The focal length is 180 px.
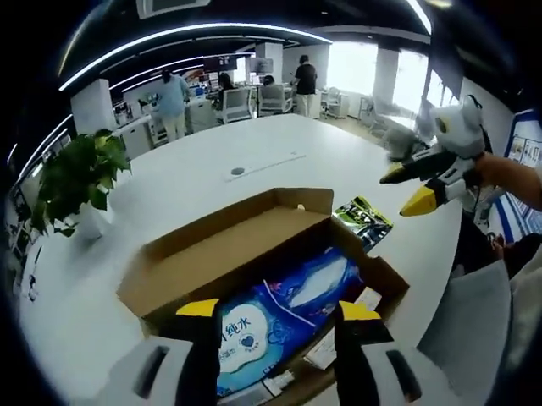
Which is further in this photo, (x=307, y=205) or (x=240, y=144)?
(x=240, y=144)

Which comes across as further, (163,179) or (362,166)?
(362,166)

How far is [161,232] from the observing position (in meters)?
0.342

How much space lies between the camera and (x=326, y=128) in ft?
2.805

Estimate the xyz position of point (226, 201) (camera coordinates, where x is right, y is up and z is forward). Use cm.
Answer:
(-12.5, 4.5, 41.0)

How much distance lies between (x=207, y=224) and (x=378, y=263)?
11.21 inches

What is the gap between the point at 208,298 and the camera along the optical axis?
0.618 ft

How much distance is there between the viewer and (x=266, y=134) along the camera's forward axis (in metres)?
0.746

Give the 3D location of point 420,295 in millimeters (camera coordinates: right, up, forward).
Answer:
(267, -141, 237)

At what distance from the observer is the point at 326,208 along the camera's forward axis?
0.863 ft

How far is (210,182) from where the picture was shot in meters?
0.472

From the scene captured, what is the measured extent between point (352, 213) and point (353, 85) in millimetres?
4753

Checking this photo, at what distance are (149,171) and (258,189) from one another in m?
0.488

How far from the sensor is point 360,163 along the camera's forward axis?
0.569 metres

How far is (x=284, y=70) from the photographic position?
12.832ft

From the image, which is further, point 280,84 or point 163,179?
point 280,84

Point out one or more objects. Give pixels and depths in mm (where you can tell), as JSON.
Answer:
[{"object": "dark foil packet", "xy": [364, 221], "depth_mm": 367}, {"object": "soft blue wipes pack", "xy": [288, 309], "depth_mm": 195}, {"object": "potted plant", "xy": [76, 178]}, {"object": "brown cardboard shoe box", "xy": [174, 258], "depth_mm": 265}]

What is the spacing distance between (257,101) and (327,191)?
10.685 ft
